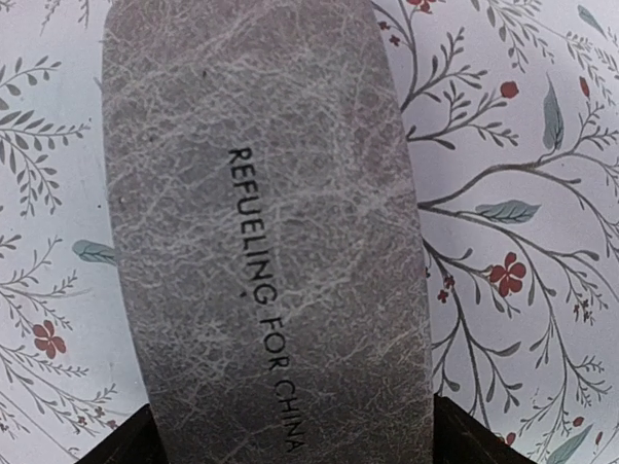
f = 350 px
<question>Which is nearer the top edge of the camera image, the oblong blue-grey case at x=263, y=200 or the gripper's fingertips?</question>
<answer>the oblong blue-grey case at x=263, y=200</answer>
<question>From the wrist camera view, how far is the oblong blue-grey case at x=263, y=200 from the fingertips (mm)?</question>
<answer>approx 66 millimetres</answer>
